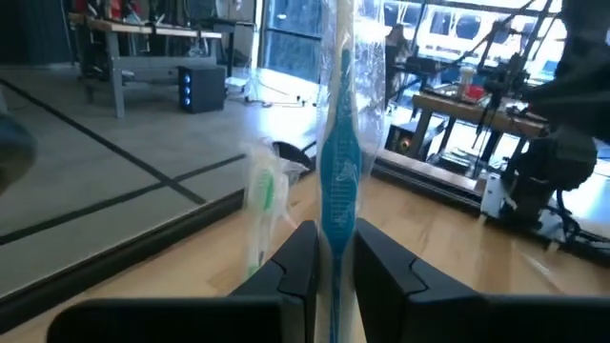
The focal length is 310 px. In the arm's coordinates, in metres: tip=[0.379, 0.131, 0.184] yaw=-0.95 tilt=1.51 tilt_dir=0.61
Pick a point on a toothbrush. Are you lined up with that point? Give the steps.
Toothbrush: at (341, 152)
Where the gripper would land if lowered vertically: (335, 228)
Offset right in the image ≈ -0.005 m
Offset up in the image ≈ -0.011 m (measured parallel to the ground, though from here the point appears above the landing spot)
Image right, in the arm's axes = (cos(yaw), sin(yaw)) = (cos(-0.95), sin(-0.95)) = (0.582, -0.813)
Image up, in the arm's axes = (-sin(yaw), cos(yaw)) = (0.813, 0.582)
Move = offset right × image right + offset up × image up = -0.005 × (0.582, -0.813) + (-0.011) × (0.813, 0.582) = (-0.012, -0.002) m
New position = tip + move = (0.379, 0.131) + (-0.012, -0.002) = (0.367, 0.129) m
Length of the move = √((-0.012)² + (-0.002)²) = 0.012 m
Lined up (within 0.02 m)? 0.012 < 0.02, so yes
